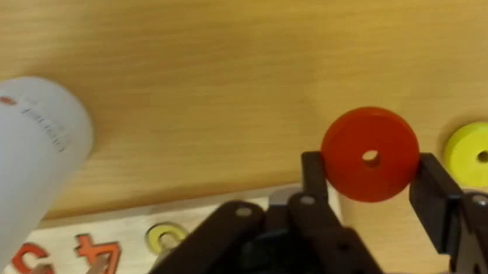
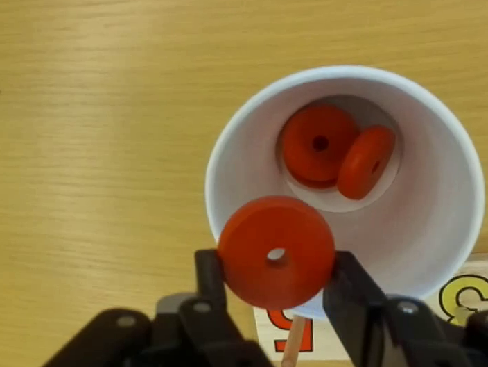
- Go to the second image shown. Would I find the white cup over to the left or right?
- Right.
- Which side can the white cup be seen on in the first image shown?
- Left.
